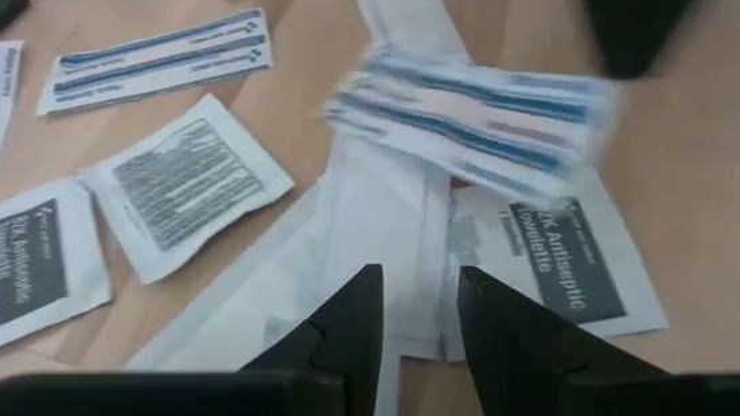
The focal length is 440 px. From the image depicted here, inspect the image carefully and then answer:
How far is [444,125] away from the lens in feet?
0.461

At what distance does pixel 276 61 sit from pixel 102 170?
74 mm

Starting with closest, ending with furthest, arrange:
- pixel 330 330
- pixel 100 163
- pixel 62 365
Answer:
pixel 330 330 → pixel 62 365 → pixel 100 163

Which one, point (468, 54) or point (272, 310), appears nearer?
point (272, 310)

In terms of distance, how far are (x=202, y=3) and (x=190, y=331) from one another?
0.483 feet

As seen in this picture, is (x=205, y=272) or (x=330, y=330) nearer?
(x=330, y=330)

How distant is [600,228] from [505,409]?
0.230 feet

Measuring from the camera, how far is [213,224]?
13.5cm

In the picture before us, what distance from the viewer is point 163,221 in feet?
0.451

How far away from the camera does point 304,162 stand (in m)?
0.144

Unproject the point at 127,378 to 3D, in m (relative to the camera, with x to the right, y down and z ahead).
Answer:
(-0.020, 0.014, 0.035)

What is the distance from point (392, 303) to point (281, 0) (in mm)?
143

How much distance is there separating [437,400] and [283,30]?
5.91 inches

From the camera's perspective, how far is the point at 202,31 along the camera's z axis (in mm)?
184

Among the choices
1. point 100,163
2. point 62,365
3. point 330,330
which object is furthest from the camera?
point 100,163

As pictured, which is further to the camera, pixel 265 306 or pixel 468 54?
pixel 468 54

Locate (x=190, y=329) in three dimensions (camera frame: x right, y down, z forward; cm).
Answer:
(-5.0, 3.4, 12.2)

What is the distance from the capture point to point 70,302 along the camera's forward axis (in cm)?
12.9

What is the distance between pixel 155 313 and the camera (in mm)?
126

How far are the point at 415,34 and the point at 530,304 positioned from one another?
0.125 meters

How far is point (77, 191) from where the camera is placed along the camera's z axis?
147mm

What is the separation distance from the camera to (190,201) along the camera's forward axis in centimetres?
14.0

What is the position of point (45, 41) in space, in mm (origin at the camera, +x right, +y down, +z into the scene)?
(-142, -73, 191)
